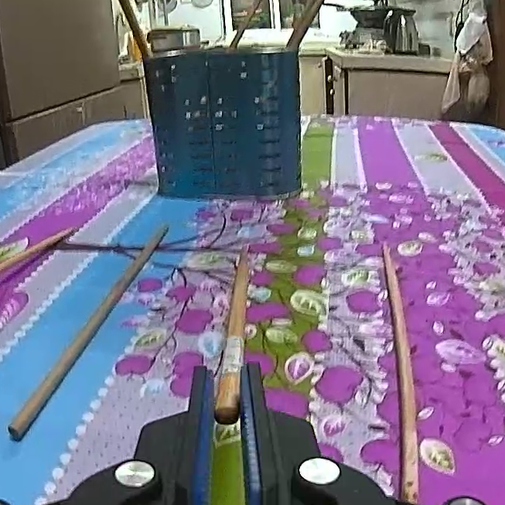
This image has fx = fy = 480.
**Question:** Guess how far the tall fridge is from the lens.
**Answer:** 40.3 inches

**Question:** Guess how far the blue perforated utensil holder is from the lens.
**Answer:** 16.4 inches

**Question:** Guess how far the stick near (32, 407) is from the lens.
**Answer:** 8.4 inches

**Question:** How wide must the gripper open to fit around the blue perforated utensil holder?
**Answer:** 5.6 inches

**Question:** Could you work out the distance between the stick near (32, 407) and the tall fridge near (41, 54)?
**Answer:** 42.0 inches

